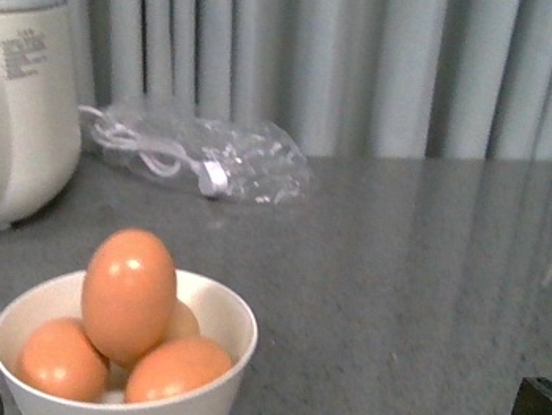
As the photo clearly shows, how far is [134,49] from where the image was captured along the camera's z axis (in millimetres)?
669

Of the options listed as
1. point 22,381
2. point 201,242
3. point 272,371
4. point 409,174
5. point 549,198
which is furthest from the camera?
point 409,174

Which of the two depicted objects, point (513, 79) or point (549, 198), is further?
point (513, 79)

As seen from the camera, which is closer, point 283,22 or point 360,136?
point 283,22

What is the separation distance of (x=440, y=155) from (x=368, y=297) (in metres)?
0.399

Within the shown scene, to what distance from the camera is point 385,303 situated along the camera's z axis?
418 millimetres

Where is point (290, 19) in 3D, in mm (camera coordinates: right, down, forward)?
(14, -205, 712)

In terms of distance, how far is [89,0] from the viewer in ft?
2.162

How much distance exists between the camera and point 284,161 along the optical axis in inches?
23.35

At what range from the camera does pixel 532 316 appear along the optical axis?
16.42 inches

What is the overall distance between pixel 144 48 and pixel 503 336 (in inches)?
18.56

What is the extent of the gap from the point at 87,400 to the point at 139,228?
25.9 cm

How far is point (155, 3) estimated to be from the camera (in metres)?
0.651

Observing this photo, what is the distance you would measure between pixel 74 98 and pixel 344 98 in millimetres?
320

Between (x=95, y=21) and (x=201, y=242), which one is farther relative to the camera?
(x=95, y=21)

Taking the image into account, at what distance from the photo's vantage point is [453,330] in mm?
394

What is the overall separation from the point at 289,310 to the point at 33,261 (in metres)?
0.190

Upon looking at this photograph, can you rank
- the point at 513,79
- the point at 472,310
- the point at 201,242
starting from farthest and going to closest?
1. the point at 513,79
2. the point at 201,242
3. the point at 472,310

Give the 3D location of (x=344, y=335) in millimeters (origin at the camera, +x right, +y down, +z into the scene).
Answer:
(40, 77, 377)

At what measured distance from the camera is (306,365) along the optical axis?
34.5cm

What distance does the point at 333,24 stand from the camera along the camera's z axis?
27.32 inches

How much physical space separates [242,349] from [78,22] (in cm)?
48.9

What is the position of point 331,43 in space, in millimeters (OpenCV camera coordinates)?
(57, -175, 701)
